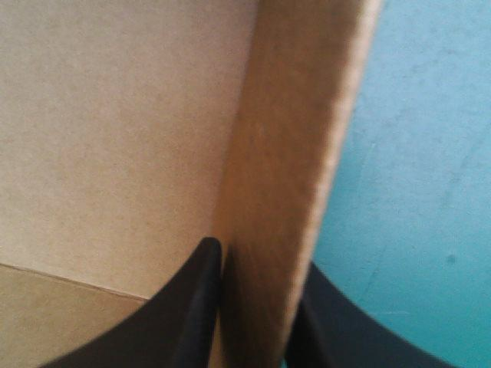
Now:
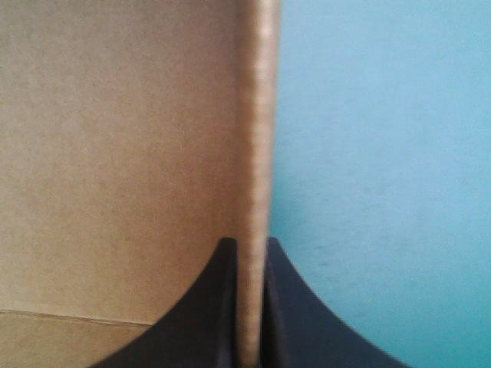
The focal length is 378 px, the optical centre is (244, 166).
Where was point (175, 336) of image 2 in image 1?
on the gripper
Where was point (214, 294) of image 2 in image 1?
on the gripper
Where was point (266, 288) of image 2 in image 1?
on the gripper
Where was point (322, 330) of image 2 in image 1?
on the gripper
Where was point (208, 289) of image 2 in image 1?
on the gripper
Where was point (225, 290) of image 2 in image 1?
on the gripper
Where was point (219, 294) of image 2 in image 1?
on the gripper
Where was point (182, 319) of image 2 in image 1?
on the gripper
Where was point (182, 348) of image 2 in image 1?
on the gripper
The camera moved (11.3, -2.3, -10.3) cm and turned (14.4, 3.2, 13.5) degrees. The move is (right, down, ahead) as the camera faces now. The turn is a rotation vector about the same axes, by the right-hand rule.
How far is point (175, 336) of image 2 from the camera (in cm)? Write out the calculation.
Same point in image 1: it moves with the camera, so can't triangulate
Depth by eye ≈ 6.8 cm
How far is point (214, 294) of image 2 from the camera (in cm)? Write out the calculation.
Same point in image 1: it moves with the camera, so can't triangulate
Depth by eye ≈ 8.5 cm
